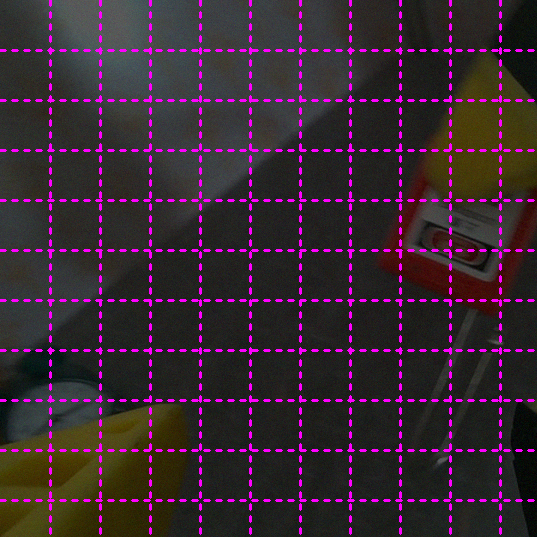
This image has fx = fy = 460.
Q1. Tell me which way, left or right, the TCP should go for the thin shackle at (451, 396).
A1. right

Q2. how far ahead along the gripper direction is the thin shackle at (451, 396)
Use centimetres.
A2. 18.6

